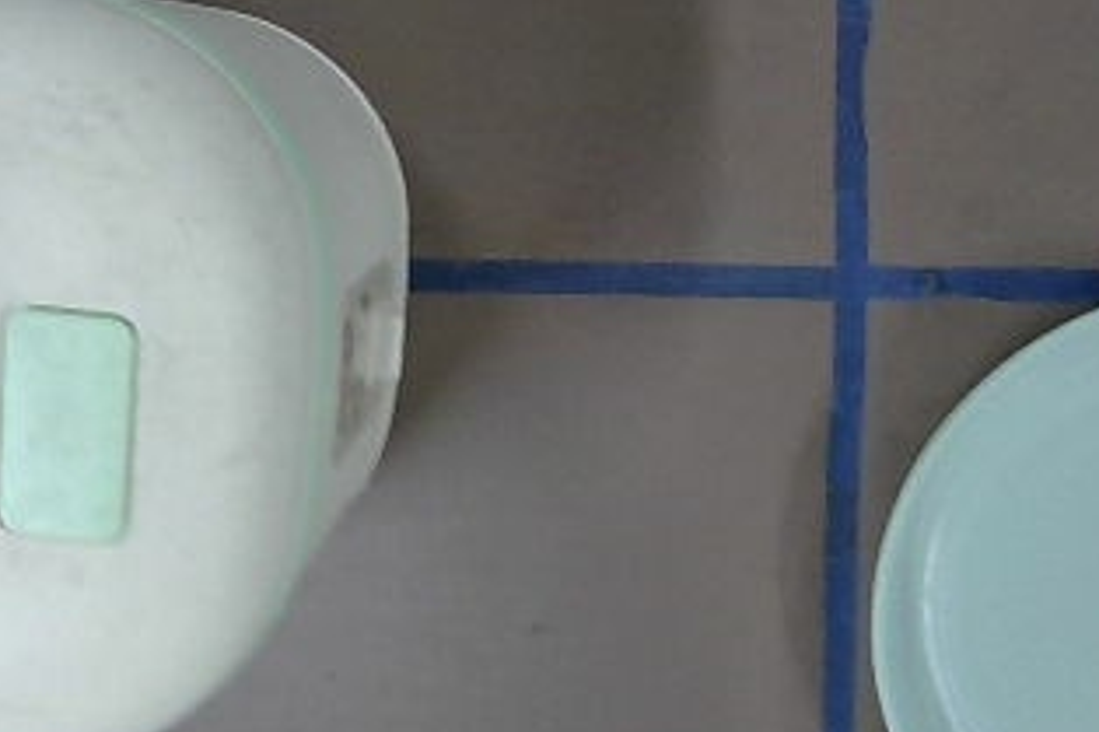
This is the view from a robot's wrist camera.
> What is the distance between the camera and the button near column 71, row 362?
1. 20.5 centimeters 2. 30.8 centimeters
2.
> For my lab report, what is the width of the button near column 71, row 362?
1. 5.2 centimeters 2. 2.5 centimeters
2.
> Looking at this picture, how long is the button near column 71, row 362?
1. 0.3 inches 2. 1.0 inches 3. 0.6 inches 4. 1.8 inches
4.
